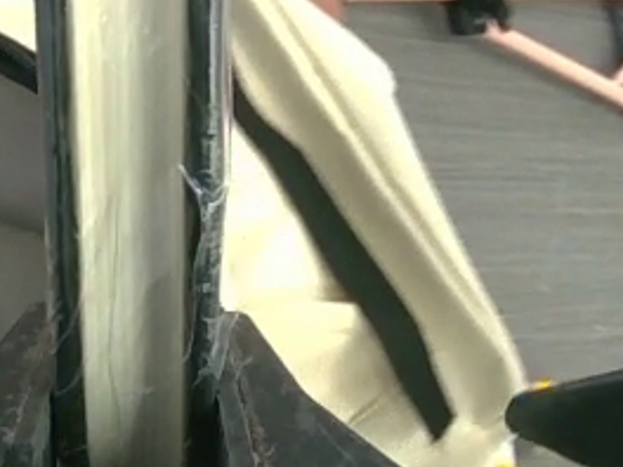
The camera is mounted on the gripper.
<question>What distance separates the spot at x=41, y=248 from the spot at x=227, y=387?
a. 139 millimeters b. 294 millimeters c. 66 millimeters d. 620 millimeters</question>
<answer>b</answer>
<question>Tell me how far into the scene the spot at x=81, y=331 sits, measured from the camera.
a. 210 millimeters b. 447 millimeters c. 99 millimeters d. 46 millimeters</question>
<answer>c</answer>
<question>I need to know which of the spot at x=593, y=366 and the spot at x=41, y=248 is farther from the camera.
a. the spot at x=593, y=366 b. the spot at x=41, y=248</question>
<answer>a</answer>
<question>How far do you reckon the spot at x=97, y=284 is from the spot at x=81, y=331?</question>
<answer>5 millimeters</answer>
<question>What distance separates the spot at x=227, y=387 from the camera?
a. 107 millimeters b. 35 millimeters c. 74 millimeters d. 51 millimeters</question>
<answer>a</answer>
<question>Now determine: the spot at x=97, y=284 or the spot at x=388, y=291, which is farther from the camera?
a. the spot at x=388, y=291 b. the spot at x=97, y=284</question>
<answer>a</answer>
